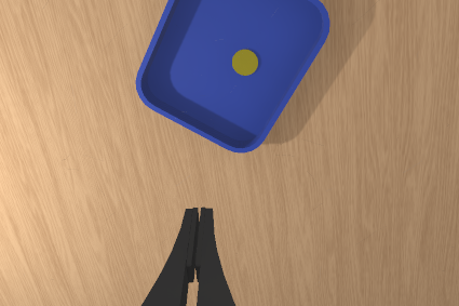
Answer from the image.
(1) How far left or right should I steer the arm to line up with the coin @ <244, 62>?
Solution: right: 0.021m
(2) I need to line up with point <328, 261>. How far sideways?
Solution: right: 0.121m
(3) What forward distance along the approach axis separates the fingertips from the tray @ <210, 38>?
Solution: 0.257m
